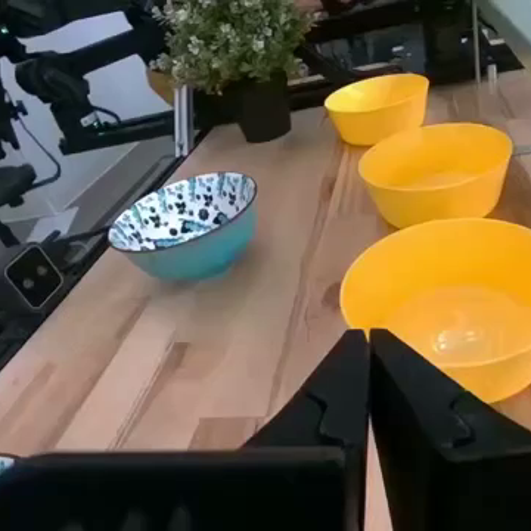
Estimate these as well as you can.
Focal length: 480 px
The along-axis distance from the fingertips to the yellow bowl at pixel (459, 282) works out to 184 mm.
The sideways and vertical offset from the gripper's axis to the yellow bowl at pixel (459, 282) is 74 mm right and 60 mm down.
